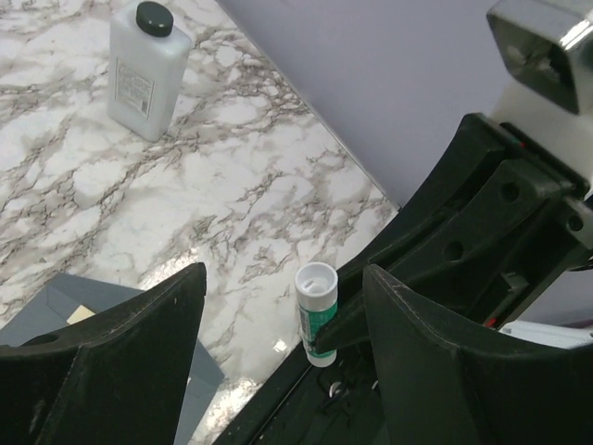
I want to know how far the black cap at (155, 19) is from the camera. Reply in plain English.
Approximately 36.5 cm.
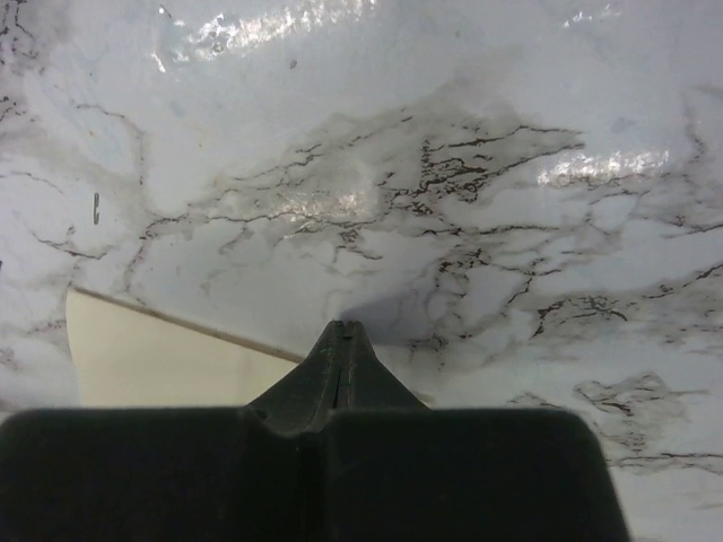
I want to know how far the bare marble at (348, 282) is from the camera. Reply in plain English.
Approximately 14.3 cm.
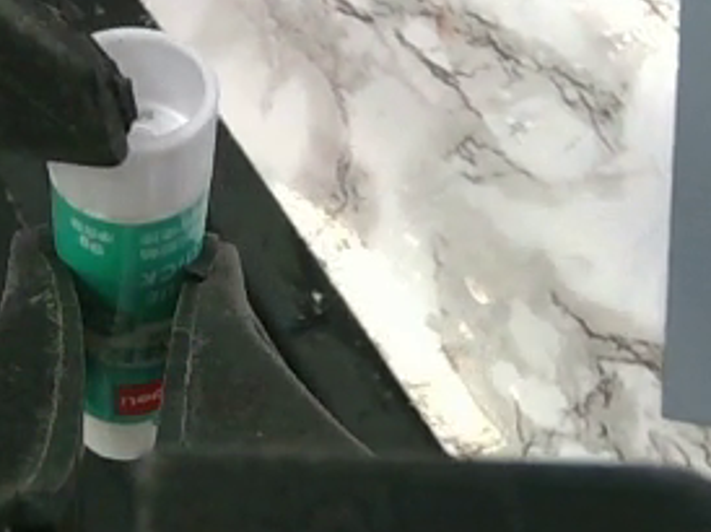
I want to know how far the glue stick at (131, 208) is from the camera. Reply in plain English.
Approximately 11.1 cm.
